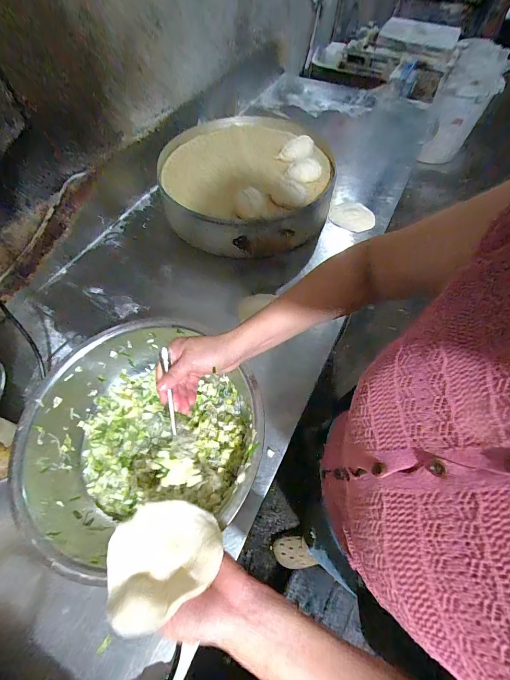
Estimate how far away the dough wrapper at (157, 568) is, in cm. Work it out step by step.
Opposite edges: (158, 501), (157, 631)
True size ≈ 14.1 cm
Size in pixels = sqrt((158 - 157)^2 + (631 - 501)^2) = 130 px
Focal length ≈ 310 px
Depth = focal length * true size / size in pixels = 310 * 14.1 / 130 = 33.6 cm
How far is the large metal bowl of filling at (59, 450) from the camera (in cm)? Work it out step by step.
Opposite edges: (104, 331), (104, 583)
True size ≈ 41.6 cm
Size in pixels = 583 - 331 = 252 px
Depth = focal length * true size / size in pixels = 310 * 41.6 / 252 = 51.2 cm
